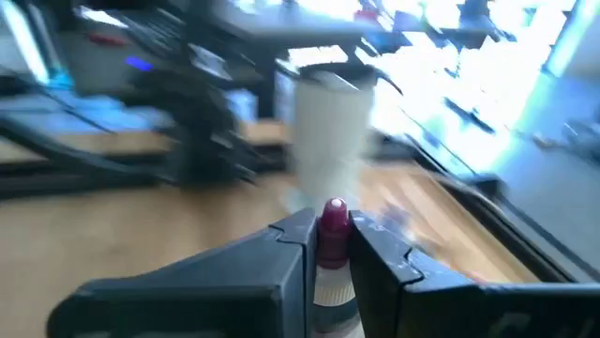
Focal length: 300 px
point-to-point distance the spot at [242, 203]–the spot at [492, 74] (m) = 4.00
depth of the spot at [27, 229] (m) = 0.36
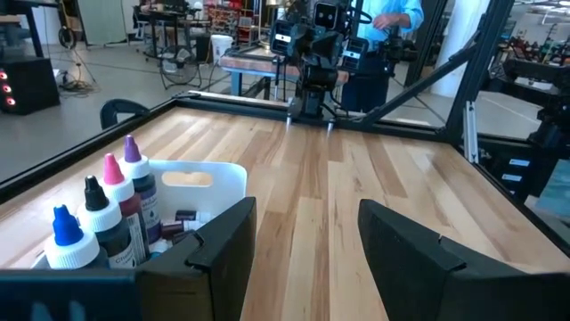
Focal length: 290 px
point-to-point distance the spot at [48, 135]–the spot at [173, 234] (m) = 2.79
depth of the spot at [48, 135] (m) = 2.37
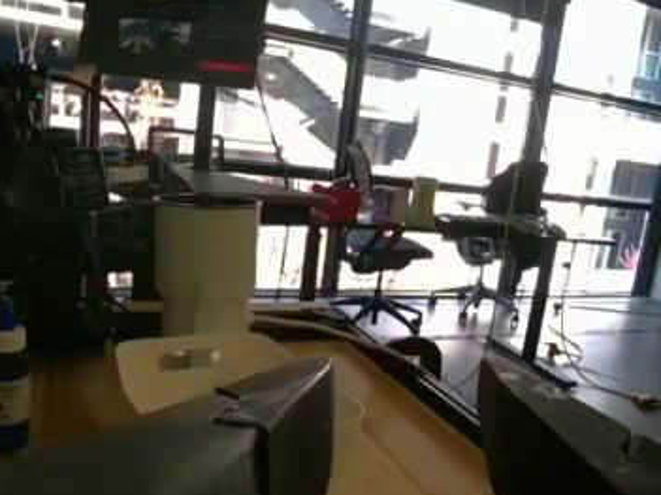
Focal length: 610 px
point-to-point distance the spot at [128, 213]–the spot at [383, 343] (m) = 0.37
depth of the spot at [162, 445] (m) = 0.06
